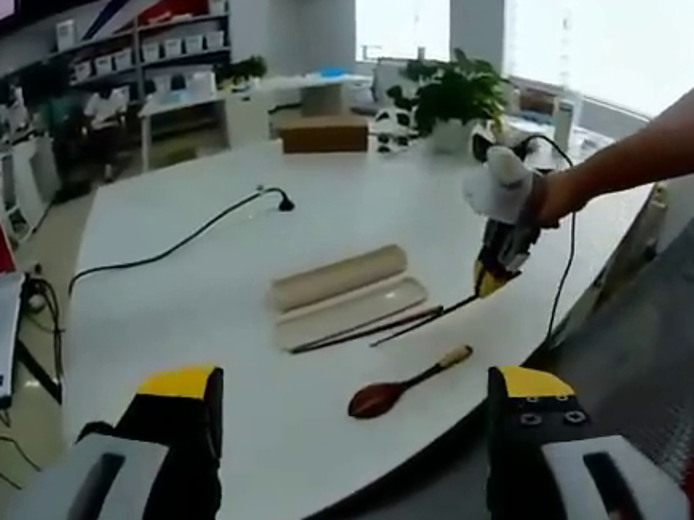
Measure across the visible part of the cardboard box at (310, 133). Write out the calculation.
True span: about 30.8 cm
Endpoints: (279, 133), (367, 133)
Apparent span = 367 - 279 = 88 px
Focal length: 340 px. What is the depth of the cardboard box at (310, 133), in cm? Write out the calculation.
Depth = focal length * true span / apparent span = 340 * 30.8 / 88 = 119.0 cm
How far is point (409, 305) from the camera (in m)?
0.50
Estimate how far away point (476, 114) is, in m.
1.06
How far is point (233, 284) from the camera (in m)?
0.54
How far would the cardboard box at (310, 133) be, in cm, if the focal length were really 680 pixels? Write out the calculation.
Depth = focal length * true span / apparent span = 680 * 30.8 / 88 = 238.0 cm
